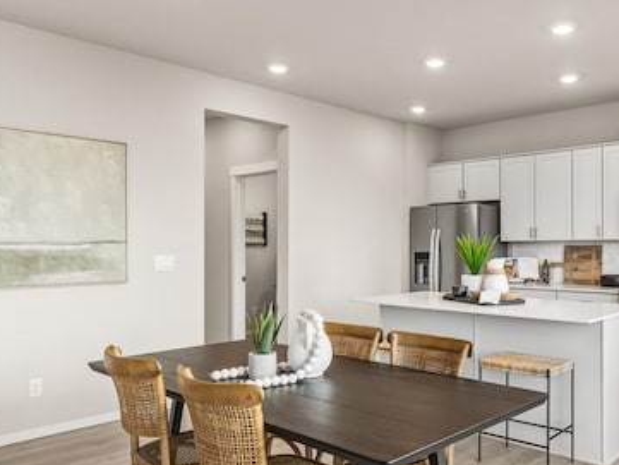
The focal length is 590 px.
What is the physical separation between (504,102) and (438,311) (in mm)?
2666

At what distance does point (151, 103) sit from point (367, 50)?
168cm

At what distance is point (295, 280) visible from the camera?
5.52 m

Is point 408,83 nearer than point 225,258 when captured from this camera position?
Yes

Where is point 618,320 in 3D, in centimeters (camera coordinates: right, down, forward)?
(187, 53, 336)

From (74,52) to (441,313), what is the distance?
3083 mm

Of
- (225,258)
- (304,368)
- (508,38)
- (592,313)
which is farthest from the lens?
(225,258)

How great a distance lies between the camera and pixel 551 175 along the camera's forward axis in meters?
5.68

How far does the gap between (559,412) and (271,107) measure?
354 cm

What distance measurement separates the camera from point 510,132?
6438mm

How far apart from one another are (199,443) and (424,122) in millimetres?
5404

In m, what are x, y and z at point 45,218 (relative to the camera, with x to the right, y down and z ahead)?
(-1.70, -0.08, 4.20)

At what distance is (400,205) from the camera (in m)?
6.56

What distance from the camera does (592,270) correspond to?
18.3 feet

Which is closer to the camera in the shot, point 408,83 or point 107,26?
point 107,26

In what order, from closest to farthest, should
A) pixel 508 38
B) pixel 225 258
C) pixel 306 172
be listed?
pixel 508 38, pixel 306 172, pixel 225 258

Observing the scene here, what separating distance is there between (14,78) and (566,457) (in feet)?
13.7

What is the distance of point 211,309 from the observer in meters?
6.88

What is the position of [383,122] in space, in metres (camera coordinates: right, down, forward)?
(0.82, -1.19, 6.46)

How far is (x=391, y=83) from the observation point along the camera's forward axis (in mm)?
5127

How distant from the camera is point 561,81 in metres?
4.88

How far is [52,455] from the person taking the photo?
3811 mm

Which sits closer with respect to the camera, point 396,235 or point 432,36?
point 432,36
